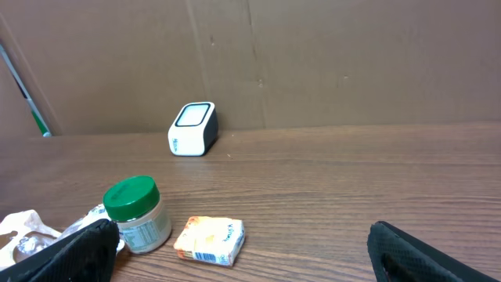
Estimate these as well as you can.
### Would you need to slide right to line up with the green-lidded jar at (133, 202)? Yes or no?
no

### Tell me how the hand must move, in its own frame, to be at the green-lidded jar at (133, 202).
139 mm left, 124 mm down, 173 mm forward

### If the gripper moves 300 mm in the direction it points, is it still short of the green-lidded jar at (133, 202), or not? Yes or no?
no

